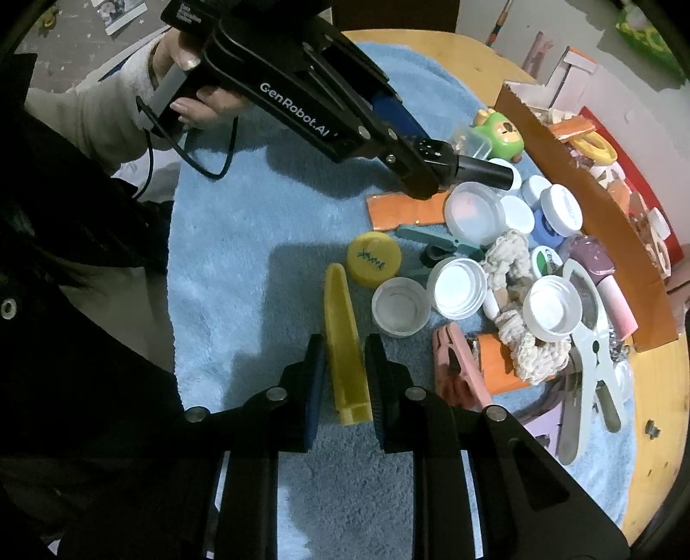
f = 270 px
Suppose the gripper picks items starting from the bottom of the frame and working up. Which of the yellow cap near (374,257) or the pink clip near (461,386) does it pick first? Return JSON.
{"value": "the pink clip"}

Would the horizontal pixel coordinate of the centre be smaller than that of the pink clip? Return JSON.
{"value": "yes"}

